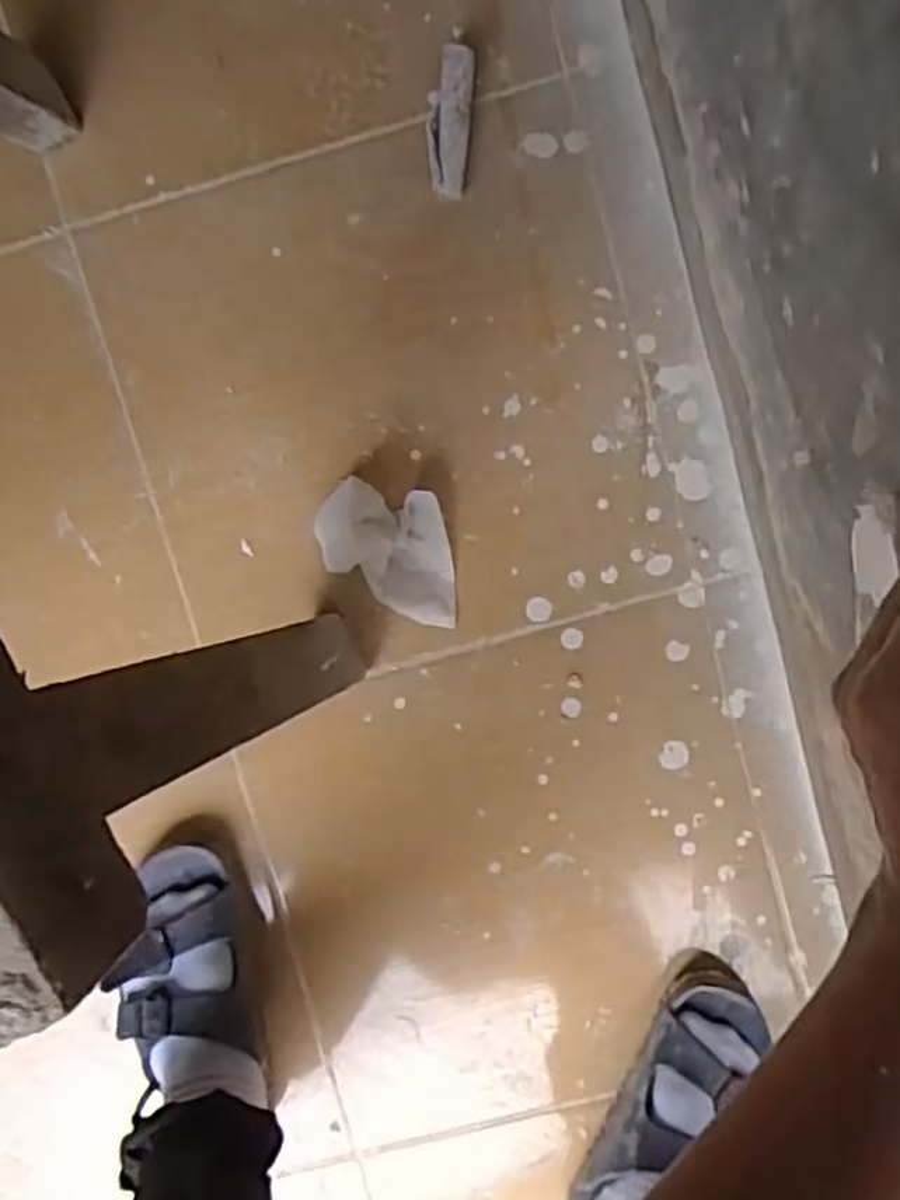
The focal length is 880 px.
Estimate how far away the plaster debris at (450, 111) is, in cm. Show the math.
Endpoints: (458, 42), (441, 197)
Actual size ~ 11.7 cm
Size in pixels = sqrt((458 - 441)**2 + (197 - 42)**2) = 156 px
Depth = focal length * actual size / size in pixels = 880 * 11.7 / 156 = 66.0 cm
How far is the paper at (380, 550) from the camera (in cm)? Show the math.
Endpoints: (419, 489), (419, 624)
Actual size ~ 10.7 cm
Size in pixels = 624 - 489 = 135 px
Depth = focal length * actual size / size in pixels = 880 * 10.7 / 135 = 69.7 cm
